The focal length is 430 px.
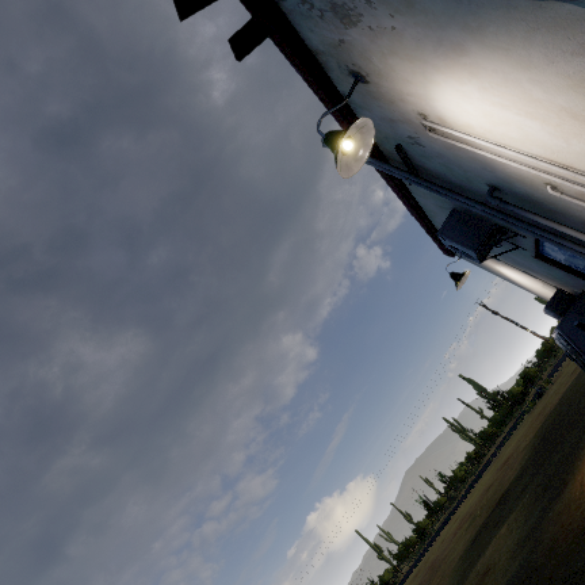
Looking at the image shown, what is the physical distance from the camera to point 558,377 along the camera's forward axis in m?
25.9

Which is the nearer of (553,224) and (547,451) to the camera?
(553,224)

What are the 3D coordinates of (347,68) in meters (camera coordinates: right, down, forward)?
(0.42, -1.72, 3.50)

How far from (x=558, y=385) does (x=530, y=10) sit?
25.9 meters

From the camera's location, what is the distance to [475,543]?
1504 cm

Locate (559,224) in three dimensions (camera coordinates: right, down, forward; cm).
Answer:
(234, -58, 394)

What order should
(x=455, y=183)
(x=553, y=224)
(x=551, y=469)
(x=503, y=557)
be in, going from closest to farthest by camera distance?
1. (x=553, y=224)
2. (x=455, y=183)
3. (x=503, y=557)
4. (x=551, y=469)

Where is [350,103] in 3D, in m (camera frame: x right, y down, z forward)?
(0.53, -1.76, 4.23)

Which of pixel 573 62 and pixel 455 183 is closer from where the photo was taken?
pixel 573 62

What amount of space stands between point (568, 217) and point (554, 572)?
509 cm

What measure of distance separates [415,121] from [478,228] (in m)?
2.26

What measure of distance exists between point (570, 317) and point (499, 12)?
17.7ft

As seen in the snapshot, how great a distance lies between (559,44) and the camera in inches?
79.2

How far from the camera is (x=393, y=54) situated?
2904 millimetres

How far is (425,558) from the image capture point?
2850 centimetres

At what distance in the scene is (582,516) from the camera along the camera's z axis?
6256mm

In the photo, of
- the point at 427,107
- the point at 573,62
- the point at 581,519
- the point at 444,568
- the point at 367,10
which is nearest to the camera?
the point at 573,62

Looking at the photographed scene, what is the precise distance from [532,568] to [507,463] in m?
16.6

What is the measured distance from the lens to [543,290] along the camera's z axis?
26.6ft

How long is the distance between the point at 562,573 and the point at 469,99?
19.8 feet

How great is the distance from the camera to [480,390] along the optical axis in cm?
6560

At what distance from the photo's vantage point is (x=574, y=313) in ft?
20.4

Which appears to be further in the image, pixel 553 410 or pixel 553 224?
pixel 553 410
